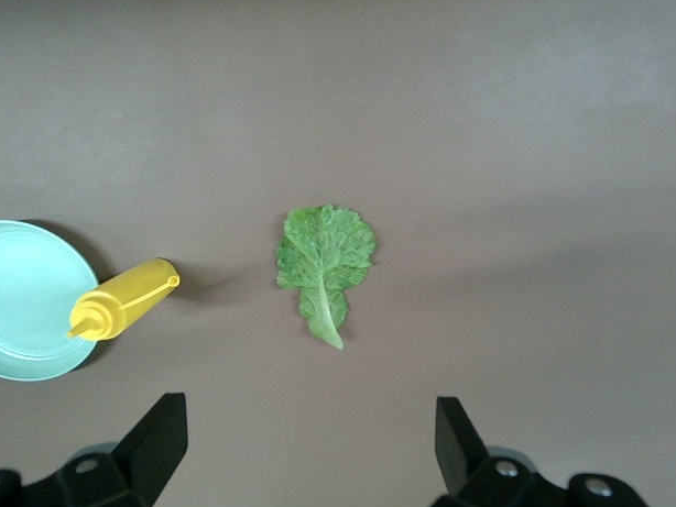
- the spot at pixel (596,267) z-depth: 52.7 centimeters
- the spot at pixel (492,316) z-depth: 53.9 centimeters
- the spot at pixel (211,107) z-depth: 48.0 centimeters
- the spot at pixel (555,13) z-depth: 46.4 centimeters
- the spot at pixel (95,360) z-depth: 54.5 centimeters
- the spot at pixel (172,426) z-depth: 13.9 centimeters
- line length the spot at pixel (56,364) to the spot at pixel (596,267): 68.1 centimeters
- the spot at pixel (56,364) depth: 52.5 centimeters
